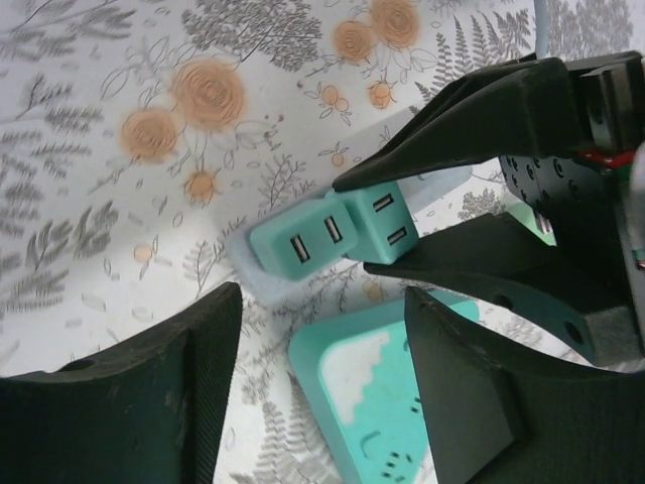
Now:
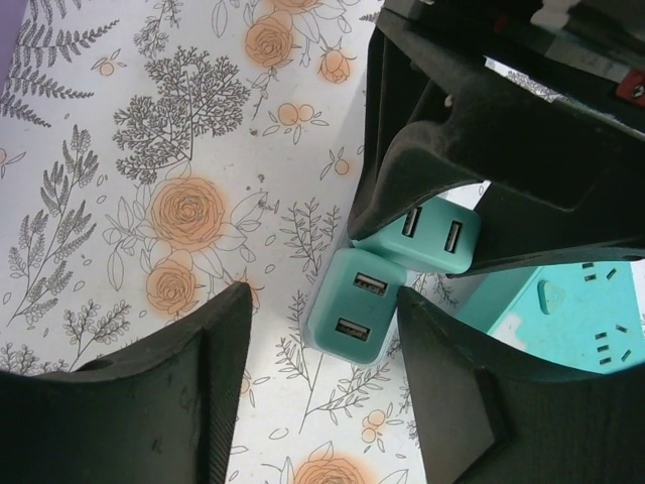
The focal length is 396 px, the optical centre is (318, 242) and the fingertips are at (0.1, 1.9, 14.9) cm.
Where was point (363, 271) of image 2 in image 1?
[334, 217]
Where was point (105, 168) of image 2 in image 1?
[172, 6]
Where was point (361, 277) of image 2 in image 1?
[329, 220]
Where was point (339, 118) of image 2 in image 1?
[358, 127]
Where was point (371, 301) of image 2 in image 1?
[325, 241]
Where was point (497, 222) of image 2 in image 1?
[426, 249]
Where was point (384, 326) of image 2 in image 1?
[321, 263]
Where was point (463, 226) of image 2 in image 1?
[405, 235]
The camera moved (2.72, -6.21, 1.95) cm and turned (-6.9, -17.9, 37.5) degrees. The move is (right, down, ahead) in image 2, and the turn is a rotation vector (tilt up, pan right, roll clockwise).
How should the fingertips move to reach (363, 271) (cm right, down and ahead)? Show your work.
Match in image 1: (334, 217)
Lens distortion: small
Without the rotation = (334, 217) rotated by (6.9, 17.9, -37.5) degrees = (419, 123)
Parallax in y = 123 - 271 = -148 px
Pixels from centre = 123 - 242 = -119 px
Depth = (focal length · move down - pixels from centre · move ahead) / parallax = (396 · (-6.21) - (-119) · 1.95) / (-148) = (-2459.16 - (-232.05)) / (-148) = -2227.11 / (-148) = 15.0 cm
Right of the camera = (x - centre x) · depth / focal length = (363 - 318) · 15.0 / 396 = 1.7 cm
Down from the camera = (y - centre y) · depth / focal length = (271 - 242) · 15.0 / 396 = 1.1 cm
From the fingertips = (right, down, depth) - fingertips = (1.7, 1.1, 15.0) - (0.1, 1.9, 14.9) = (1.6, -0.8, 0.1) cm
Between the fingers? maybe
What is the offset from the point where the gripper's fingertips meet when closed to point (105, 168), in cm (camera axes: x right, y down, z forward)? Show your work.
Match in image 1: (172, 6)
Lens distortion: small
Without the rotation = (172, 6) rotated by (6.9, 17.9, -37.5) degrees = (170, 68)
Parallax in y = 68 - 168 = -100 px
Pixels from centre = 68 - 242 = -174 px
Depth = (focal length · move down - pixels from centre · move ahead) / parallax = (396 · (-6.21) - (-174) · 1.95) / (-100) = (-2459.16 - (-339.3)) / (-100) = -2119.86 / (-100) = 21.2 cm
Right of the camera = (x - centre x) · depth / focal length = (105 - 318) · 21.2 / 396 = -11.4 cm
Down from the camera = (y - centre y) · depth / focal length = (168 - 242) · 21.2 / 396 = -4.0 cm
From the fingertips = (right, down, depth) - fingertips = (-11.4, -4.0, 21.2) - (0.1, 1.9, 14.9) = (-11.5, -5.9, 6.3) cm
Between the fingers? no
